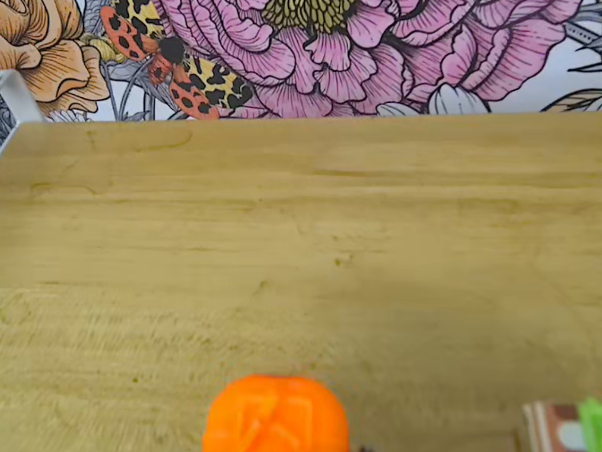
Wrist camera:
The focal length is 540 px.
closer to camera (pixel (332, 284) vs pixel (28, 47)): pixel (332, 284)
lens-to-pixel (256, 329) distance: 145 millimetres
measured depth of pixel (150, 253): 164 millimetres
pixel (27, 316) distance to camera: 152 millimetres
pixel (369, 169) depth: 179 millimetres
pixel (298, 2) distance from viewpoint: 381 millimetres
